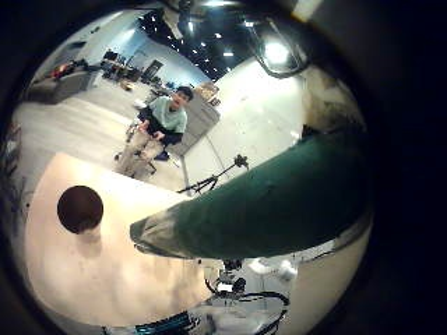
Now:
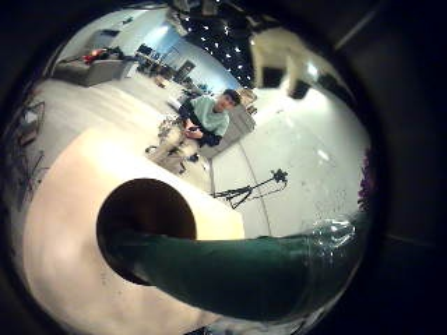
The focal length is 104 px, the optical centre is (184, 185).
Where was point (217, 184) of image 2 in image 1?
[189, 179]
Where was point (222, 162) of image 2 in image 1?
[192, 157]
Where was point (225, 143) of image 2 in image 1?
[193, 137]
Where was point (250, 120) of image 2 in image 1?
[214, 112]
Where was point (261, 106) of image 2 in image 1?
[225, 97]
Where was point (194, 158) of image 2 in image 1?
[165, 157]
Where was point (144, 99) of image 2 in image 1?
[110, 107]
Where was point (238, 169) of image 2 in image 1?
[207, 161]
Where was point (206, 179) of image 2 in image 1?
[178, 175]
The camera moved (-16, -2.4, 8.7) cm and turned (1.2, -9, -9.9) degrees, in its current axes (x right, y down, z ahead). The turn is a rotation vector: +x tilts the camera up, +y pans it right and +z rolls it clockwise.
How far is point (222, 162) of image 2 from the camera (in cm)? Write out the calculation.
Same point in image 1: (192, 157)
Lens distortion: small
Without the rotation = (192, 157) rotated by (-1.2, 9, 9.9) degrees = (213, 162)
Parallax in x = 213 - 222 = -9 px, too small to triangulate
Depth ≈ 212.5 cm
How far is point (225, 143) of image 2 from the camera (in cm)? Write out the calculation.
Same point in image 1: (193, 137)
Lens distortion: too large to triangulate
Depth ≈ 212.0 cm
